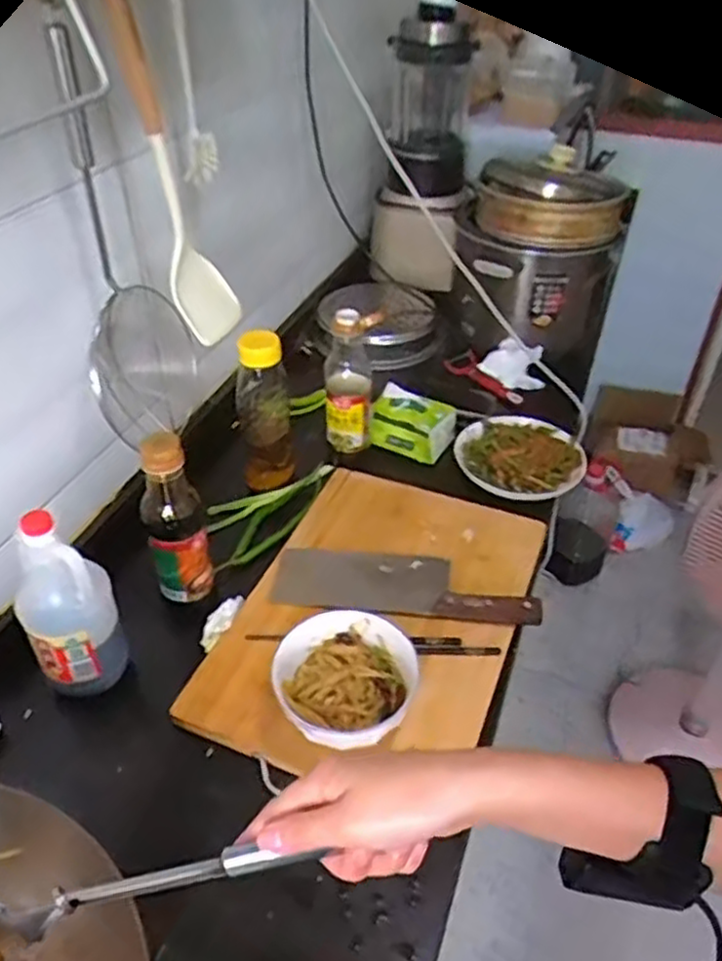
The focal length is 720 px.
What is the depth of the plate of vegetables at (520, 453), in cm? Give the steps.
Endpoints: (454, 456), (585, 462)
Physical span ≈ 18.3 cm
Span in the image = √((585 − 454)² + (462 − 456)²) = 131 px
Distance from the camera = focal length × physical span ÷ span in the image = 720 × 18.3 ÷ 131 = 100.6 cm
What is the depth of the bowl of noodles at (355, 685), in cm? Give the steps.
Endpoints: (270, 677), (419, 677)
Physical span ≈ 14.5 cm
Span in the image = 419 − 270 = 149 px
Distance from the camera = focal length × physical span ÷ span in the image = 720 × 14.5 ÷ 149 = 70.1 cm
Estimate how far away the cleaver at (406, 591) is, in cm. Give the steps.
Endpoints: (275, 574), (539, 600)
Physical span ≈ 30.5 cm
Span in the image = √((539 − 275)² + (600 − 574)²) = 265 px
Distance from the camera = focal length × physical span ÷ span in the image = 720 × 30.5 ÷ 265 = 82.9 cm
